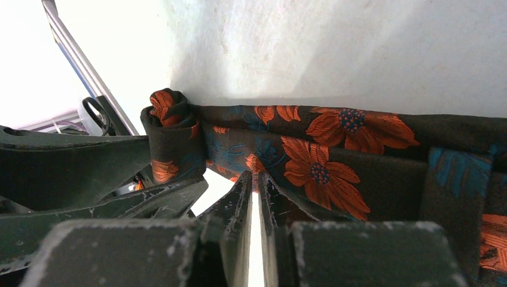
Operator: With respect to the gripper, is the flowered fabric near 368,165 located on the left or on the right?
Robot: right
